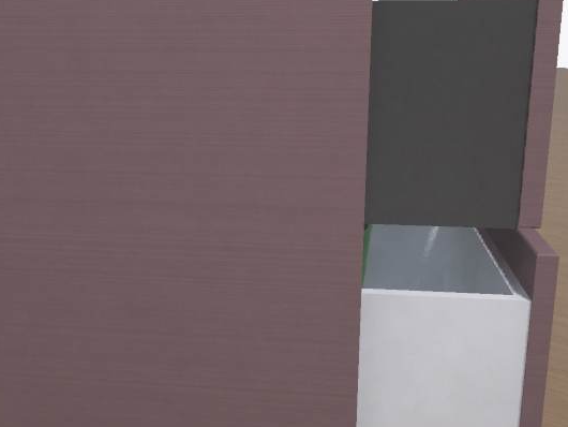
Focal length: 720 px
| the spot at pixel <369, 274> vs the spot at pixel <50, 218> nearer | the spot at pixel <50, 218> |
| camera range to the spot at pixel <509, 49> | 39 centimetres |
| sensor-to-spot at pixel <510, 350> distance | 43 centimetres |
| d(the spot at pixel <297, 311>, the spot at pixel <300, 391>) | 5 centimetres |
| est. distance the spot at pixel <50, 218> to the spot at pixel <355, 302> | 18 centimetres |
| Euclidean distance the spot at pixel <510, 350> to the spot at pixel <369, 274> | 29 centimetres |
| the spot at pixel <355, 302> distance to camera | 41 centimetres |
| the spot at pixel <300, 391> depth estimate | 43 centimetres |
